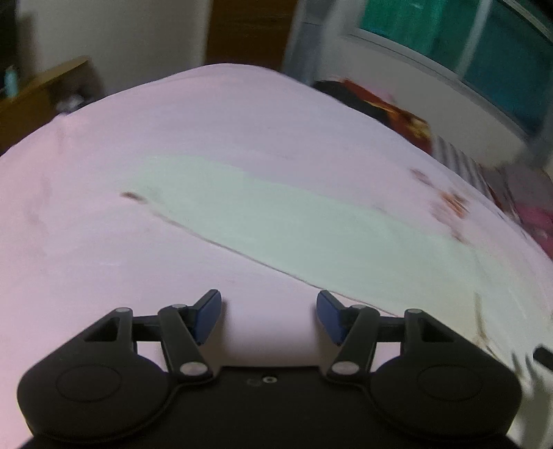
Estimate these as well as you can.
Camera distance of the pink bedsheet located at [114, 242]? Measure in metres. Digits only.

0.174

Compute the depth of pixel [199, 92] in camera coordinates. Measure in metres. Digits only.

0.345

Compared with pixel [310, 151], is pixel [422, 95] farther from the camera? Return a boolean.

True

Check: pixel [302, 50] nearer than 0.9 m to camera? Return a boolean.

False

